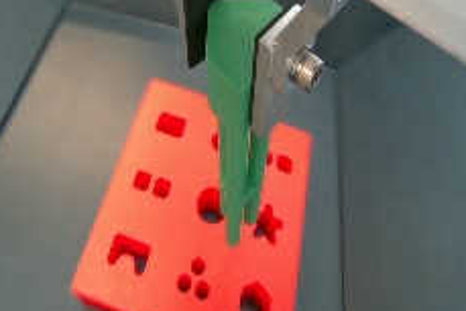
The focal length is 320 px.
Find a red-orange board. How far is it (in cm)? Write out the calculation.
Location: (157, 257)
Edges: (109, 189), (298, 260)
Apparent size = √((298 − 109)² + (260 − 189)²) = 202 px
Real size ≈ 22.6 cm
Depth = focal length × real size / apparent size = 320 × 22.6 / 202 = 35.8 cm
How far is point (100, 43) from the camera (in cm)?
53.2
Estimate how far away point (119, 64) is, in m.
0.52
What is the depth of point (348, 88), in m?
0.52
